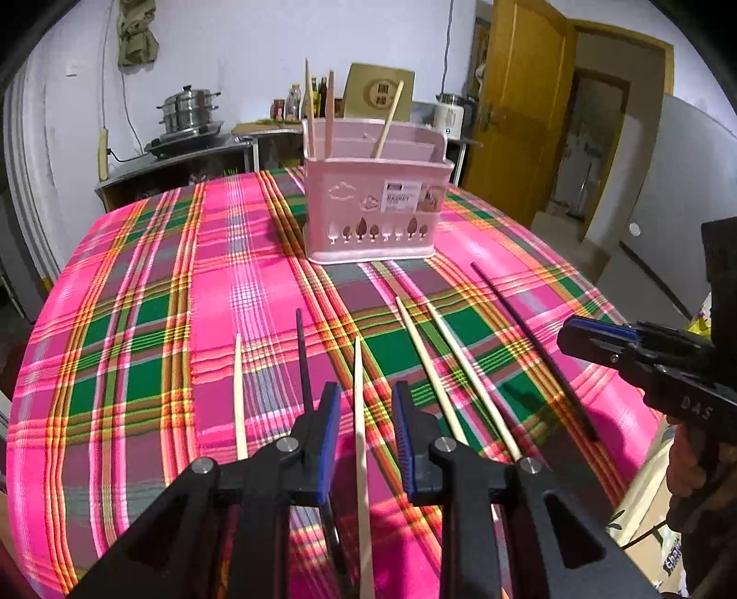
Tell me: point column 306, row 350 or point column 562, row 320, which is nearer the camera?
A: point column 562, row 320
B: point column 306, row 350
B
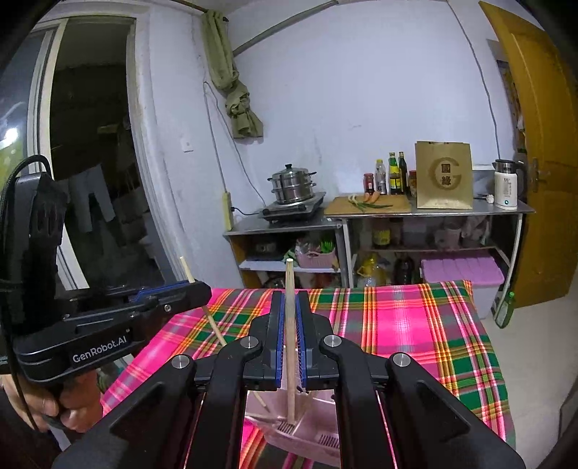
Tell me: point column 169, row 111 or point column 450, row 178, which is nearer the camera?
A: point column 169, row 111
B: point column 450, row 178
B
